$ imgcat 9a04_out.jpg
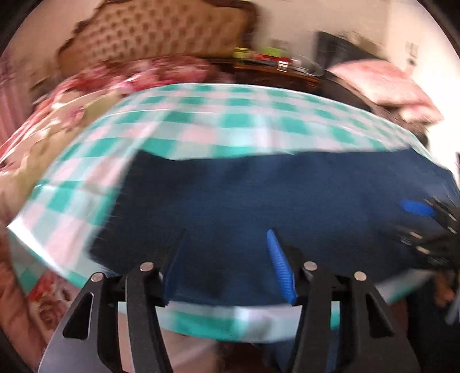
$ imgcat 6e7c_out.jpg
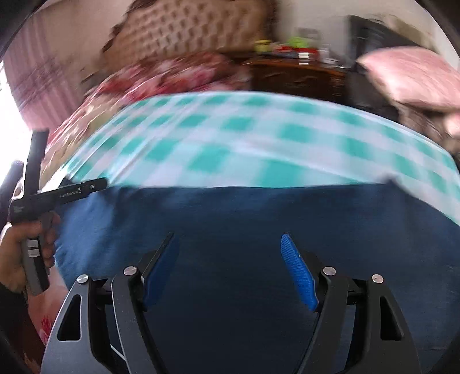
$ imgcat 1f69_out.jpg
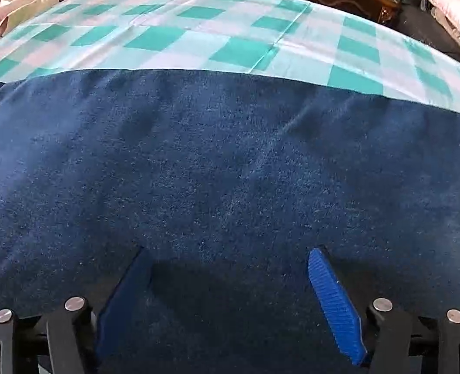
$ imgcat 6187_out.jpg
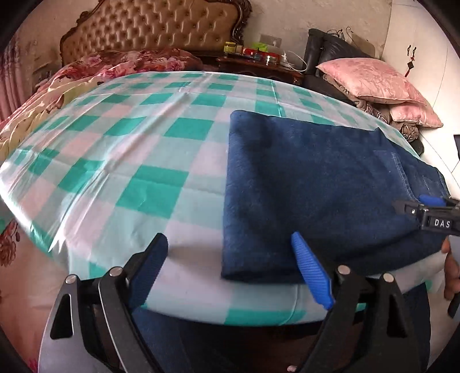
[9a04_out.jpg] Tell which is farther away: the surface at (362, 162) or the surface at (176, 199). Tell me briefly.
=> The more distant is the surface at (362, 162).
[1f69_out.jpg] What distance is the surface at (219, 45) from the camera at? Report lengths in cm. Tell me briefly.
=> Roughly 26.1 cm from the viewpoint.
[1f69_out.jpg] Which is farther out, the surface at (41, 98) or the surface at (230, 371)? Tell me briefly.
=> The surface at (41, 98), I'd say.
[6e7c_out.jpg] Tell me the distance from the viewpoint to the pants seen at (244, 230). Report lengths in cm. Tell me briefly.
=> The pants seen at (244, 230) sits about 17.8 cm away.
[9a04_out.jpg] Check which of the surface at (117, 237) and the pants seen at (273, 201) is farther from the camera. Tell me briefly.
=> I'd go with the pants seen at (273, 201).
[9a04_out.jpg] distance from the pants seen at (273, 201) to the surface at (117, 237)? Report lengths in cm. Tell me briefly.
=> Close to 16.3 cm.
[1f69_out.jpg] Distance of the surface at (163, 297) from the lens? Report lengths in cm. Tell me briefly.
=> 10.8 cm, roughly.
